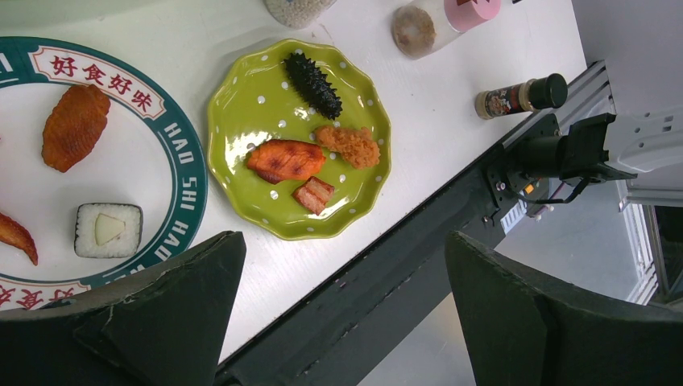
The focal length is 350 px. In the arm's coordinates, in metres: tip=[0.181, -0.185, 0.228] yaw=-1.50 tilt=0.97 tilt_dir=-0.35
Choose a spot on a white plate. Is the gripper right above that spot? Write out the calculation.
White plate: pixel (122, 185)
Going straight down, the gripper lands at: (235, 212)
Offset right in the picture ≈ -0.087 m
Offset up in the picture ≈ 0.024 m
Picture right, in the arm's axes = (cos(yaw), sin(yaw)) = (cos(-1.50), sin(-1.50)) = (0.071, -0.997)
Picture up, in the arm's axes = (-sin(yaw), cos(yaw)) = (0.997, 0.071)
Move = offset right × picture right + offset up × picture up = -0.087 × (0.071, -0.997) + 0.024 × (0.997, 0.071) = (0.018, 0.088) m
Goal = tip + move = (0.181, -0.185) + (0.018, 0.088) = (0.199, -0.097) m
Length of the move = √(0.018² + 0.088²) = 0.090 m
Lined up (within 0.02 m)? 0.090 ≥ 0.02, so no
